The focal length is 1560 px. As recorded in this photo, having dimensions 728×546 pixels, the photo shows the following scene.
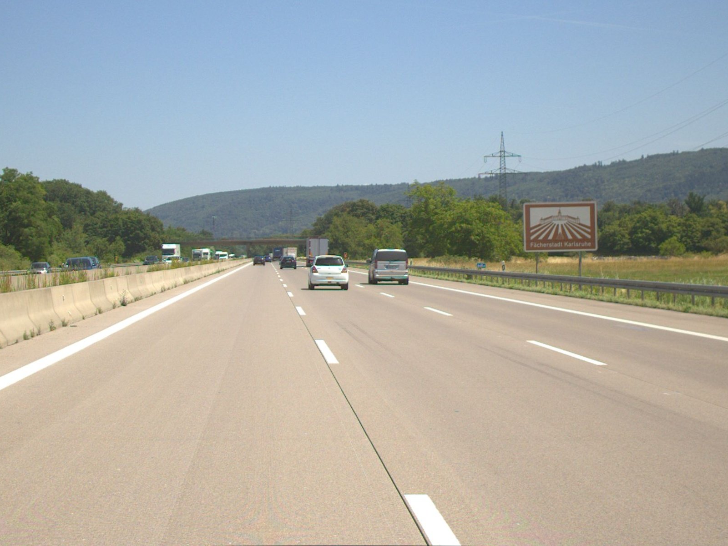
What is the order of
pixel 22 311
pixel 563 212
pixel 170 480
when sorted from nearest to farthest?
pixel 170 480
pixel 22 311
pixel 563 212

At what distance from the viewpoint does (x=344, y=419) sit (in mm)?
14516

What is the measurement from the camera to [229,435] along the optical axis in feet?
43.4

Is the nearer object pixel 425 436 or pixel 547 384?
pixel 425 436

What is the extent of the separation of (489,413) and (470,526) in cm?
636

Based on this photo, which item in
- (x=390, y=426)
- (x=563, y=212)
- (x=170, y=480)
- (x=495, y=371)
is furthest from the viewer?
(x=563, y=212)

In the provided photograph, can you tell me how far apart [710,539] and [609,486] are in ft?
6.30

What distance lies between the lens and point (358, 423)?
1434 centimetres

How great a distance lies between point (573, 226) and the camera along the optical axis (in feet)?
254

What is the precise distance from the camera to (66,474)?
10.8 m

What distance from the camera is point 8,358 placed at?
22.5m

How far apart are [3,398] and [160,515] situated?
7.54 meters

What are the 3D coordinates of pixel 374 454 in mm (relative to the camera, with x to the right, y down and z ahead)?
(80, 1402, 12113)

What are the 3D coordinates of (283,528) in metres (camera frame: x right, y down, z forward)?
(-0.45, 1.44, 8.80)

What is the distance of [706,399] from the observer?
1701 centimetres

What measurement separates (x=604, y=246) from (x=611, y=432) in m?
64.4

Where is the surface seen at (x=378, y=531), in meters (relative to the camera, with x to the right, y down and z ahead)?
(0.08, 1.44, 8.73)

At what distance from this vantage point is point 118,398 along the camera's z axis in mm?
16484

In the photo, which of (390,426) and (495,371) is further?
(495,371)

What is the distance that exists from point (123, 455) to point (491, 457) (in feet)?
9.16

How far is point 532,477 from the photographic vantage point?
1087cm

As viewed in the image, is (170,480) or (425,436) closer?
(170,480)

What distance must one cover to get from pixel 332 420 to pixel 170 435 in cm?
190
